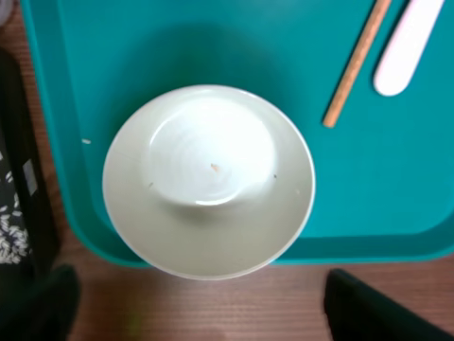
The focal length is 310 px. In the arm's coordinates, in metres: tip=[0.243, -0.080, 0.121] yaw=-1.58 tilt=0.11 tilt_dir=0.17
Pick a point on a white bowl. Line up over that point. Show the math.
White bowl: pixel (208, 174)
Spot straight below the gripper: (204, 158)
Offset right in the image ≈ 0.003 m
Offset up in the image ≈ -0.012 m
Image right, in the arm's axes = (cos(yaw), sin(yaw)) = (cos(-1.58), sin(-1.58)) = (-0.009, -1.000)
Image up, in the arm's axes = (-sin(yaw), cos(yaw)) = (1.000, -0.009)
Move = offset right × image right + offset up × image up = 0.003 × (-0.009, -1.000) + (-0.012) × (1.000, -0.009) = (-0.012, -0.003) m
Goal = tip + move = (0.243, -0.080) + (-0.012, -0.003) = (0.231, -0.083) m
Length of the move = √((-0.012)² + (-0.003)²) = 0.012 m
Lined up before the move (within 0.02 m)? 0.012 < 0.02, so yes
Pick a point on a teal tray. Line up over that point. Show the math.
Teal tray: pixel (408, 156)
Spot straight below the gripper: (204, 158)
Offset right in the image ≈ 0.140 m
Offset up in the image ≈ 0.002 m
Image right, in the arm's axes = (cos(yaw), sin(yaw)) = (cos(-1.58), sin(-1.58)) = (-0.009, -1.000)
Image up, in the arm's axes = (-sin(yaw), cos(yaw)) = (1.000, -0.009)
Move = offset right × image right + offset up × image up = 0.140 × (-0.009, -1.000) + 0.002 × (1.000, -0.009) = (0.001, -0.140) m
Goal = tip + move = (0.243, -0.080) + (0.001, -0.140) = (0.244, -0.220) m
Length of the move = √(0.001² + (-0.140)²) = 0.140 m
Lined up before the move (within 0.02 m)? 0.140 ≥ 0.02, so no
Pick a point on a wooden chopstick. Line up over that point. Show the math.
Wooden chopstick: pixel (370, 28)
Spot straight below the gripper: (204, 158)
Offset right in the image ≈ 0.095 m
Offset up in the image ≈ 0.082 m
Image right, in the arm's axes = (cos(yaw), sin(yaw)) = (cos(-1.58), sin(-1.58)) = (-0.009, -1.000)
Image up, in the arm's axes = (-sin(yaw), cos(yaw)) = (1.000, -0.009)
Move = offset right × image right + offset up × image up = 0.095 × (-0.009, -1.000) + 0.082 × (1.000, -0.009) = (0.081, -0.096) m
Goal = tip + move = (0.243, -0.080) + (0.081, -0.096) = (0.324, -0.176) m
Length of the move = √(0.081² + (-0.096)²) = 0.126 m
Lined up before the move (within 0.02 m)? 0.126 ≥ 0.02, so no
